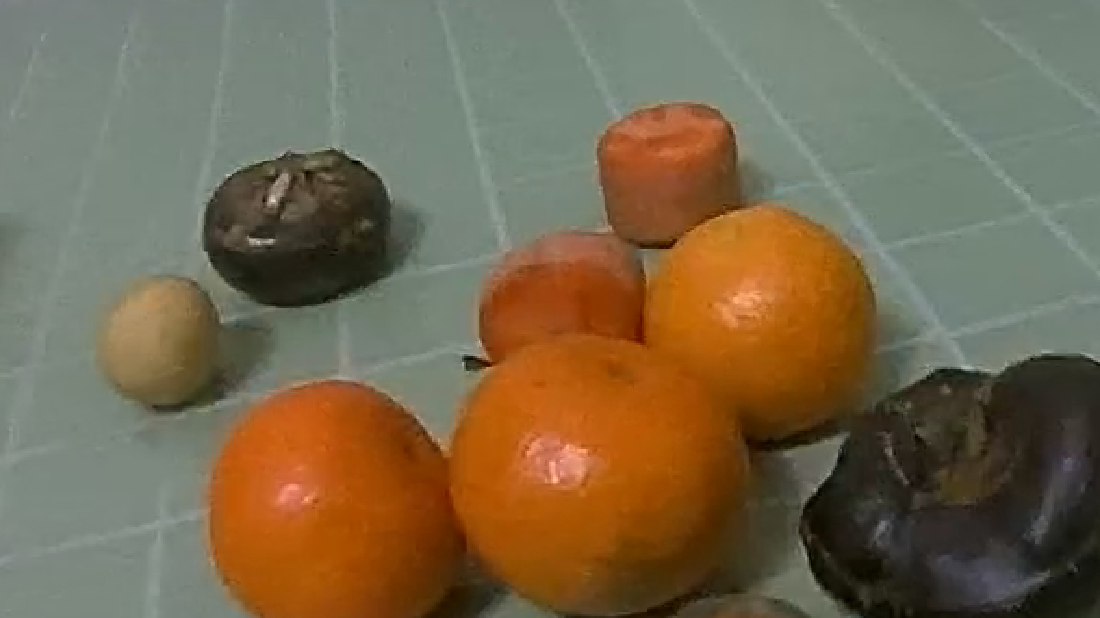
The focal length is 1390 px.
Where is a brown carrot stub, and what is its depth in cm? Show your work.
Position in the image: (665, 158)
Edges: (602, 186), (737, 161)
Span in pixels = sqrt((737 - 602)^2 + (186 - 161)^2) = 137 px
True span ≈ 2.9 cm
Distance from the camera = focal length * true span / span in pixels = 1390 * 2.9 / 137 = 29.4 cm
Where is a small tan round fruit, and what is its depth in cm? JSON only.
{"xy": [160, 334], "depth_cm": 25.2}
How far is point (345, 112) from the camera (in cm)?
37.8
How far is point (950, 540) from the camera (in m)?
0.18
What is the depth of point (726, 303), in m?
0.22
